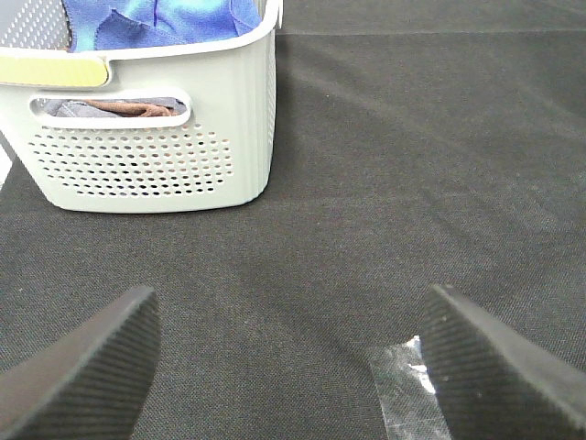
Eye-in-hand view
Looking through the camera, pixel x=317, y=276 is about 415 mm away.
Along the camera's viewing axis, pixel x=363, y=244 is 439 mm out.
The range from the camera to pixel x=34, y=274 is 417 mm.
Pixel x=570, y=398 appears at a camera distance of 70 mm.
In this photo, of pixel x=336, y=361 and pixel x=383, y=220, the more distant one is pixel x=383, y=220.
The real-world distance between pixel x=79, y=190 and pixel x=383, y=220 is approximately 296 mm.
